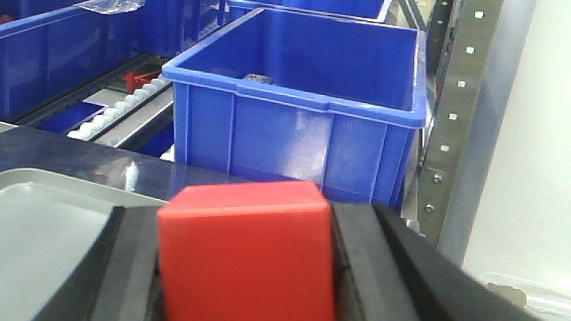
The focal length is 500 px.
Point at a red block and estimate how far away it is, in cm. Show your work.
Position in the image: (246, 252)
Opposite edges: (162, 280), (335, 270)
Size in pixels = sqrt((335 - 162)^2 + (280 - 270)^2) = 173 px
True size: about 3.1 cm
Depth = focal length * true size / size in pixels = 500 * 3.1 / 173 = 9.0 cm
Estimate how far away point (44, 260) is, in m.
0.493
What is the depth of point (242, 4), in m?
1.129
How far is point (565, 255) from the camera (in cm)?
84.3
